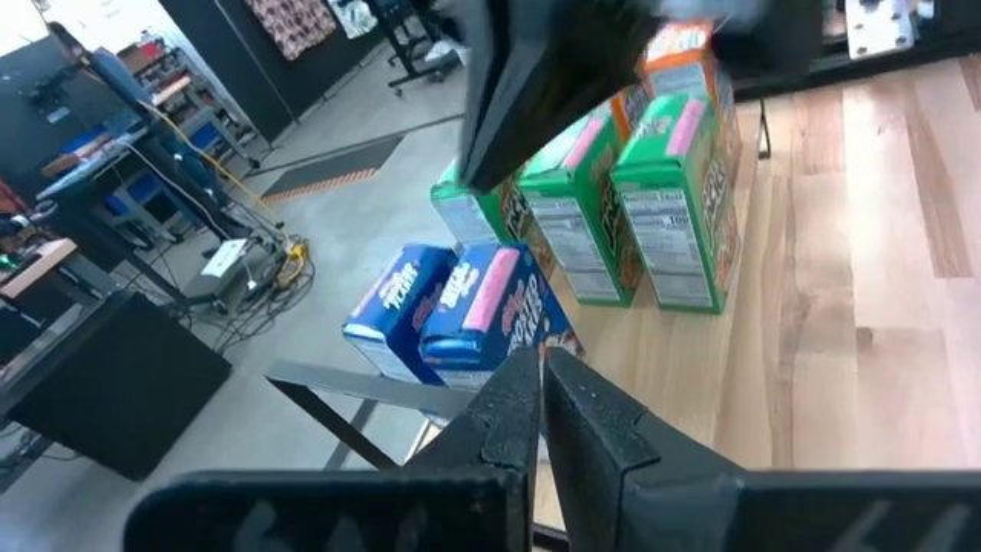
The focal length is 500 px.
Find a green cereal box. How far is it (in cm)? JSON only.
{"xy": [669, 170], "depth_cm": 26.3}
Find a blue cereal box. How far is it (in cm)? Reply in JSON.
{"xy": [498, 315], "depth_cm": 24.4}
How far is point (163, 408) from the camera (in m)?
2.134
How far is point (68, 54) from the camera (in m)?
2.508
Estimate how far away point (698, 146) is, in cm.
27.7
